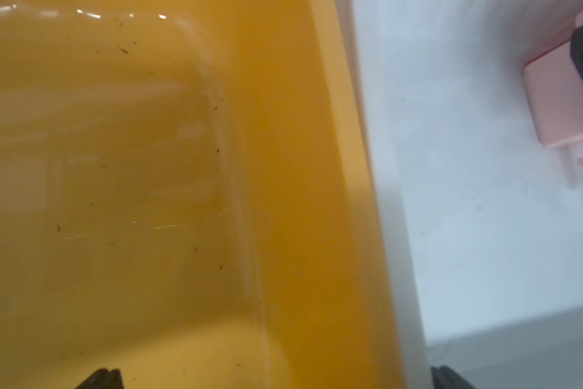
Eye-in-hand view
* **TCP correction for the yellow bin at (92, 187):** 6.9 centimetres to the left, then 3.5 centimetres up
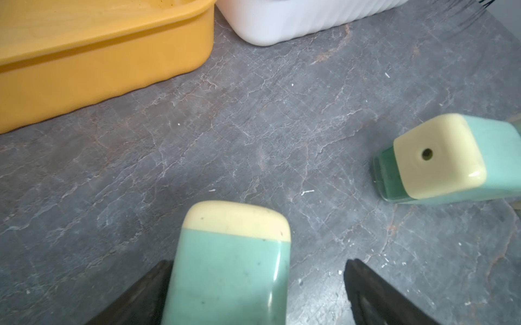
* **TCP correction for the yellow plastic bin at (84, 51):** 11.5 centimetres to the left, then 9.7 centimetres up
